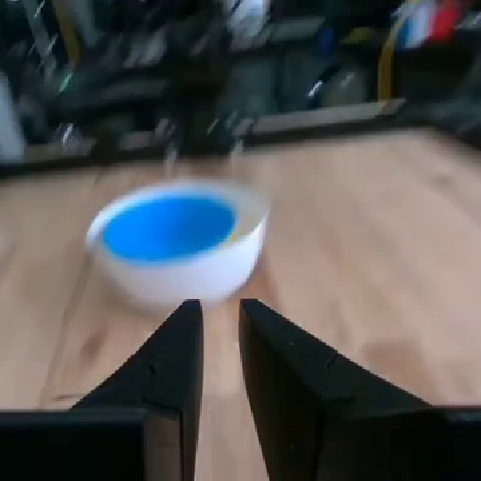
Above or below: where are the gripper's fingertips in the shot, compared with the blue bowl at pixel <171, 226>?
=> The gripper's fingertips appear below the blue bowl at pixel <171, 226> in the shot.
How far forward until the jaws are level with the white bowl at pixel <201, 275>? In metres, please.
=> The white bowl at pixel <201, 275> is 0.208 m ahead.
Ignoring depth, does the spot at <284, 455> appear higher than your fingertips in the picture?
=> No.
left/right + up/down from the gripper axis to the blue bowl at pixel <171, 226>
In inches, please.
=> In gripper coordinates, pointing the fingers straight at the blue bowl at pixel <171, 226> calls for a shift of 0.8 in to the left and 3.3 in down.
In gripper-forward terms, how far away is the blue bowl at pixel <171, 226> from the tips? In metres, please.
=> 0.318 m ahead.
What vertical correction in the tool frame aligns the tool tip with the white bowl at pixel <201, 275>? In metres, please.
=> For the arm to point straight at the white bowl at pixel <201, 275>, its up/down shift in the gripper frame is 0.086 m down.
